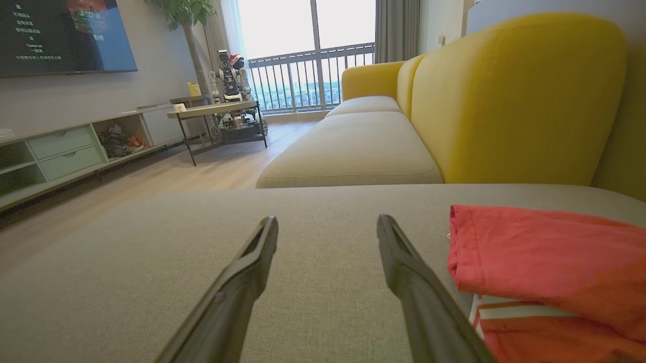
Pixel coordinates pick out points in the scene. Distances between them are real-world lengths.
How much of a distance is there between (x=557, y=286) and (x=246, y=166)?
6.797 ft

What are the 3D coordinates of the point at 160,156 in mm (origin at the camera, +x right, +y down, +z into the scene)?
(-1754, -494, 2661)

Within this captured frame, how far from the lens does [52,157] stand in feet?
5.299

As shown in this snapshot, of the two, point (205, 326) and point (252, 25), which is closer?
point (205, 326)

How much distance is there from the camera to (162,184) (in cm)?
182.0

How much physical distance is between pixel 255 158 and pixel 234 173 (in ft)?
1.216

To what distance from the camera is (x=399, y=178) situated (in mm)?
666

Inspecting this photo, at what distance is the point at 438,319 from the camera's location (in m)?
0.065

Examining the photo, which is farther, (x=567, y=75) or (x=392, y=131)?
(x=392, y=131)

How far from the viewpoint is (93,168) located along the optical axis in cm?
185.1

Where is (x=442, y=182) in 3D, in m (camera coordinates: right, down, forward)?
(0.324, -0.054, 0.676)

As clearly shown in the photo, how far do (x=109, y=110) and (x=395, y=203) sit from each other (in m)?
2.956

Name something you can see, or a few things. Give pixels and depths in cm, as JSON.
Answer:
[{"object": "red garment", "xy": [550, 267], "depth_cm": 18.2}]

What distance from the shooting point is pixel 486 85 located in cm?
51.5

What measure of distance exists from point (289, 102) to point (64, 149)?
2946mm

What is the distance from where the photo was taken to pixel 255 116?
10.033 ft

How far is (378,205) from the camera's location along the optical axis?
16.05 inches

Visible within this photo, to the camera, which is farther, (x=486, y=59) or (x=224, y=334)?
(x=486, y=59)
